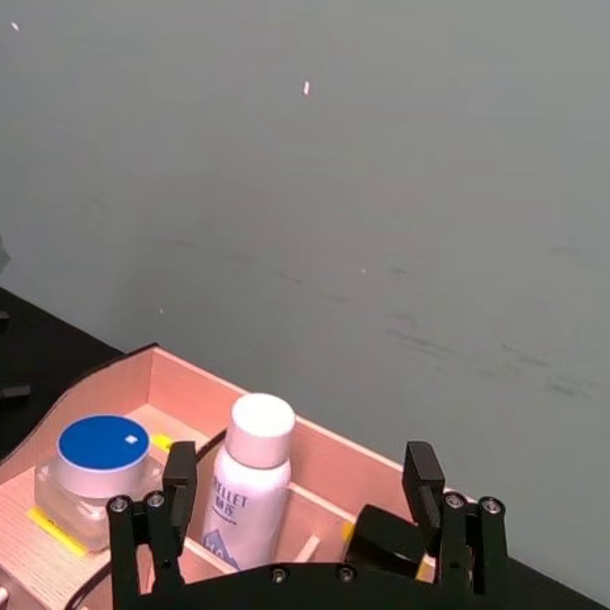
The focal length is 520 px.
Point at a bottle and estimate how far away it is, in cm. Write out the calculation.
Location: (251, 471)
Edge pixels: (214, 475), (287, 488)
Apparent size = sqrt((287 - 214)**2 + (488 - 475)**2) = 74 px
True size ~ 4.0 cm
Depth = focal length * true size / apparent size = 520 * 4.0 / 74 = 28.1 cm
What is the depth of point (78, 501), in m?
0.294
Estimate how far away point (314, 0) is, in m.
0.456
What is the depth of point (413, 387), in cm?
49.5
